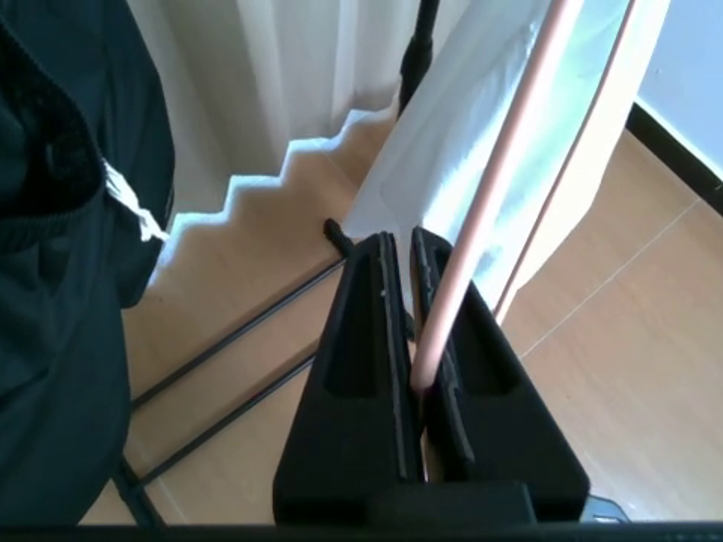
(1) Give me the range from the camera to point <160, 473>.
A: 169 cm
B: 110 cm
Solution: B
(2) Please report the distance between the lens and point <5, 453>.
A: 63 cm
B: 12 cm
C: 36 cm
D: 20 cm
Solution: C
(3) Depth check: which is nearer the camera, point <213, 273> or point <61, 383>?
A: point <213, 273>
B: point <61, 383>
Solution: B
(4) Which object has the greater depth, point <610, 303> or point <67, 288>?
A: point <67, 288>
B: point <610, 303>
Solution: B
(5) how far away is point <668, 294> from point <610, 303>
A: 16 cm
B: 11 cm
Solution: A
